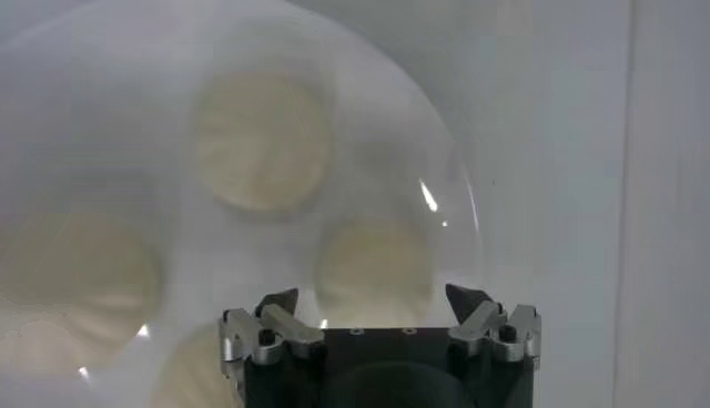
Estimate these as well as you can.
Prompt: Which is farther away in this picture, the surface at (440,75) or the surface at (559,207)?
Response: The surface at (559,207) is deeper.

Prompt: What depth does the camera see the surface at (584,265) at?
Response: Around 32.3cm.

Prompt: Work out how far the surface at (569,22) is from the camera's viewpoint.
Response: About 30.6cm.

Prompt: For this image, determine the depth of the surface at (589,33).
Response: It's about 31.4cm away.

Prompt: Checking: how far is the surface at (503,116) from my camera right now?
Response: Somewhere near 28.7cm.

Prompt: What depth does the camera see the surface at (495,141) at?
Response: I'd estimate 28.6cm.

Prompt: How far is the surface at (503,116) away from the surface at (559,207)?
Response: 9.4cm

